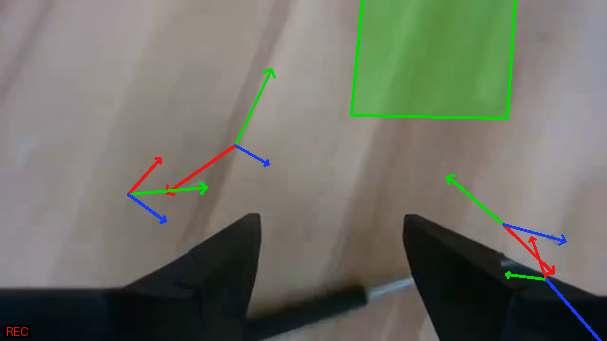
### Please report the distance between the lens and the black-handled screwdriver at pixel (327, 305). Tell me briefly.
Approximately 12.2 centimetres.

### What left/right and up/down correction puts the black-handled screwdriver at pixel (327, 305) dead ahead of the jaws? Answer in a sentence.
It needs 0.1 centimetres to the left and 3.7 centimetres down.

